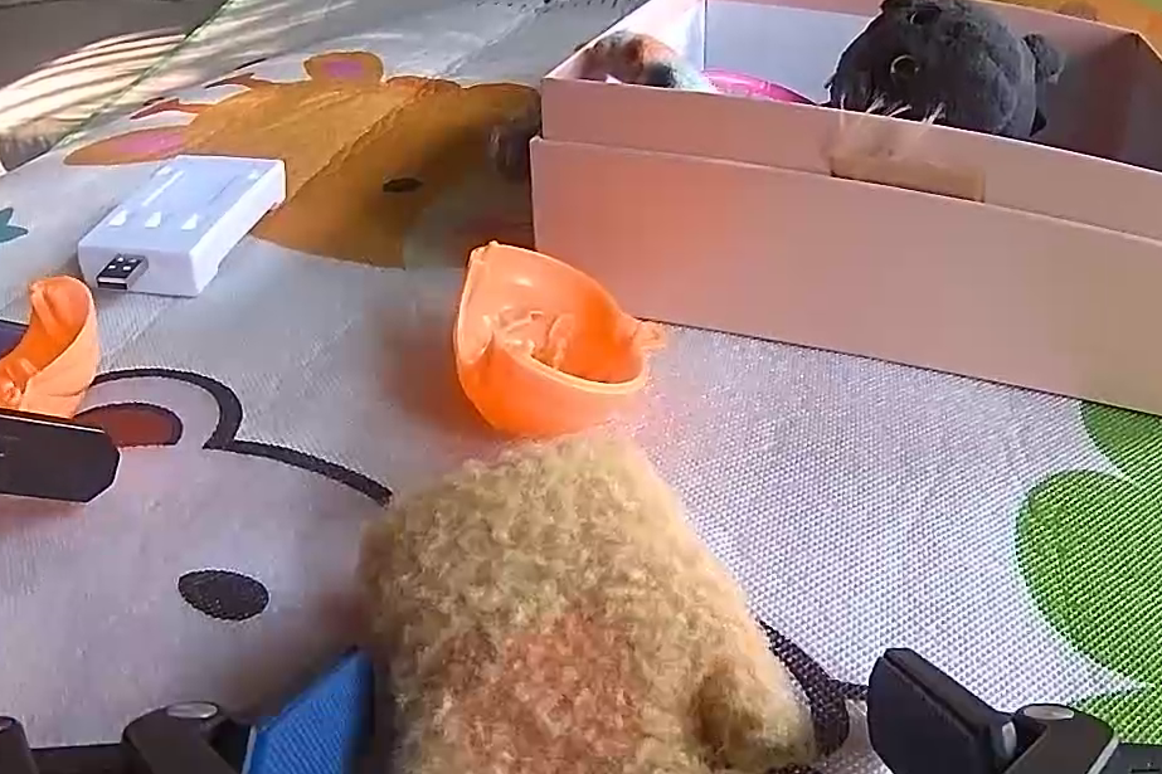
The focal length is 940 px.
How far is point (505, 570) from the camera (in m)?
0.149
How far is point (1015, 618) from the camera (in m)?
0.173
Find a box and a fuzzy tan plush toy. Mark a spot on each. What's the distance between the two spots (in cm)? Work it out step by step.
Box: at (893, 254), depth ≈ 22.7 cm
Fuzzy tan plush toy: at (565, 660), depth ≈ 13.9 cm
Offset across the image ≈ 11.0 cm
Depth offset = 22.7 − 13.9 = 8.8 cm
Distance = √(offset across the image² + depth offset²) = √(11.0² + 8.8²) = 14.1 cm
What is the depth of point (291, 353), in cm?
25.1
